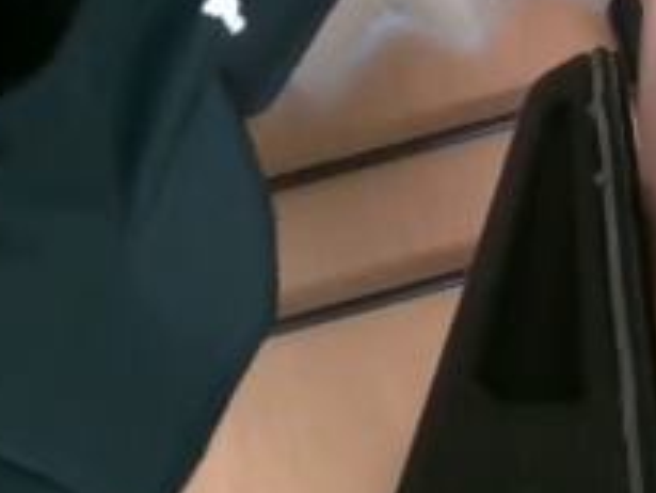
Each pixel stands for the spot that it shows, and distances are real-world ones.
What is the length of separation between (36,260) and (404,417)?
88.9 cm

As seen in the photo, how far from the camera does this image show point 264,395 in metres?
1.261

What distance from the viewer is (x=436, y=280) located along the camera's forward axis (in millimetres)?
1233

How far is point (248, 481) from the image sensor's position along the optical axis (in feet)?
4.108

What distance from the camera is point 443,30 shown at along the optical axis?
4.144 ft

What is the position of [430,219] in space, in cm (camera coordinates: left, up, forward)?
(-12.3, 3.2, 126.0)

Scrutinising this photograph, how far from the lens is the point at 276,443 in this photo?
1.253 meters

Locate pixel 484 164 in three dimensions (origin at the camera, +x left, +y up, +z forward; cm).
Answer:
(-18.6, 9.6, 124.3)

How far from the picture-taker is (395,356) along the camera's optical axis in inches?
48.82

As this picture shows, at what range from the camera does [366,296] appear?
125.8 cm

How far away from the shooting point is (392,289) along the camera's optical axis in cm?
125.1

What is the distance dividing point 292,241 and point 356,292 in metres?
0.098

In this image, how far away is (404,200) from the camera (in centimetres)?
126.9

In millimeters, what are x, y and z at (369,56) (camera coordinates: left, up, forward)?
(-51, 234, 1298)
